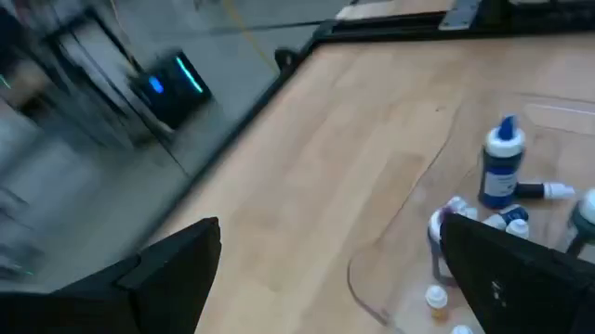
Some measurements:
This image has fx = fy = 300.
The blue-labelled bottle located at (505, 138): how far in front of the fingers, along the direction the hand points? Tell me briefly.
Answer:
158 millimetres along the approach axis.
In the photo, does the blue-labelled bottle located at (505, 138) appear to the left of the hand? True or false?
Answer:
false
